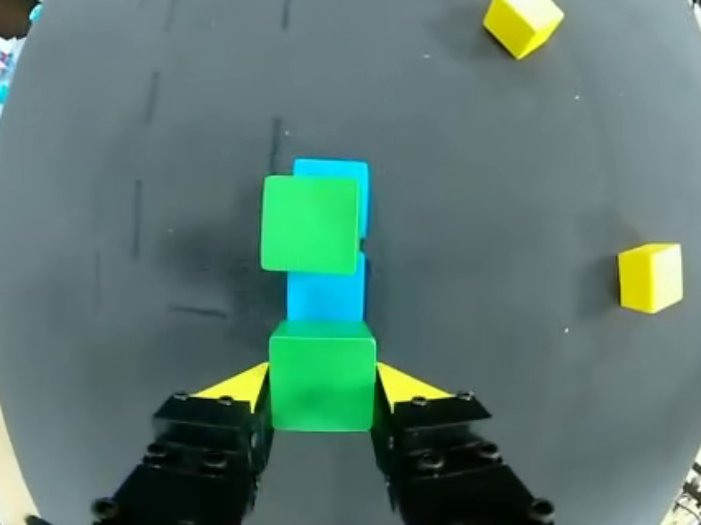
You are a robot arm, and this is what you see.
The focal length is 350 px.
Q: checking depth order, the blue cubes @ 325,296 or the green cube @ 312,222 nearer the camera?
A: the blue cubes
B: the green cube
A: B: the green cube
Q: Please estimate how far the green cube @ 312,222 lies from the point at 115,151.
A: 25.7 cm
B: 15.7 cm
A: B: 15.7 cm
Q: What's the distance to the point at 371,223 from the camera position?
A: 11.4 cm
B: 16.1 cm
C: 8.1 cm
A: B: 16.1 cm
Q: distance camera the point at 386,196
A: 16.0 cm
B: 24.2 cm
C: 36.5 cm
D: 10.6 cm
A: A: 16.0 cm
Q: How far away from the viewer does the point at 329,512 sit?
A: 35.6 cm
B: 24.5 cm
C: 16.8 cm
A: C: 16.8 cm
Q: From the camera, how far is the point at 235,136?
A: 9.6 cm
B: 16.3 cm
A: B: 16.3 cm
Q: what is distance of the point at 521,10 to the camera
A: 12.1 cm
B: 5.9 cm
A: A: 12.1 cm
